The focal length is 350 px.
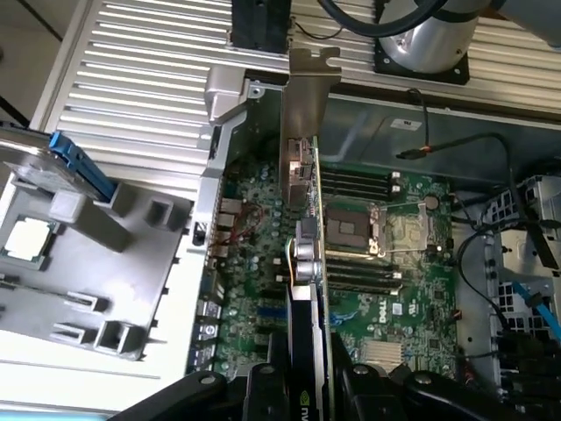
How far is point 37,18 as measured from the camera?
1433mm

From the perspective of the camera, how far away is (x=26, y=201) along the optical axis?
1.453ft

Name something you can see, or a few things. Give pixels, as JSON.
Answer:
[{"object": "gpu", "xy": [307, 281]}]

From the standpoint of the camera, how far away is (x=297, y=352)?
0.388ft

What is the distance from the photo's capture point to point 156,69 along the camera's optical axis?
1.738 feet

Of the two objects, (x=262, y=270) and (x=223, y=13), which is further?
(x=223, y=13)

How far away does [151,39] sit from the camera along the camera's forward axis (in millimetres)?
548

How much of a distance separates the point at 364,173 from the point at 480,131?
5.93 inches

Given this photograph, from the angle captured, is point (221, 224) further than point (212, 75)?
Yes

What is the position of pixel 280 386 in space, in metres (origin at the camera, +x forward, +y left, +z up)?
(0.090, 0.000, -0.045)

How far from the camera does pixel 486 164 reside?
430mm

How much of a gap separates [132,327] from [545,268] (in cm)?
45.3

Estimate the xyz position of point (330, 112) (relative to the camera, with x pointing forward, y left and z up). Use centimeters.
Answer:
(37.2, -5.4, 11.0)

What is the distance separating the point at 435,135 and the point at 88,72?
1.649ft

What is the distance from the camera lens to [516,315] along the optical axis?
0.408m

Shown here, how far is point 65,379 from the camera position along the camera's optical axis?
39.4 cm

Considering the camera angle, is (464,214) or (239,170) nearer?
(239,170)

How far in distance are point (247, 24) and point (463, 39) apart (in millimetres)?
322
